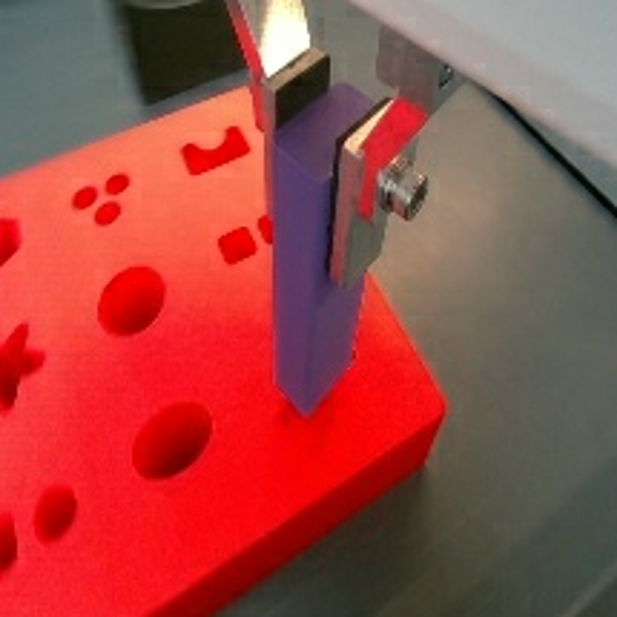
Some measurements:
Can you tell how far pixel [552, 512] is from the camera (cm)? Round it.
24

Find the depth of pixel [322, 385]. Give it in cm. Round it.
19

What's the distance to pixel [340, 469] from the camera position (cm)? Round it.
20

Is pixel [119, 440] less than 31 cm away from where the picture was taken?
yes

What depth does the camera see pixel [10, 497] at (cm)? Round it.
19

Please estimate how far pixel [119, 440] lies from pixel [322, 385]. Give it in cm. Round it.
9

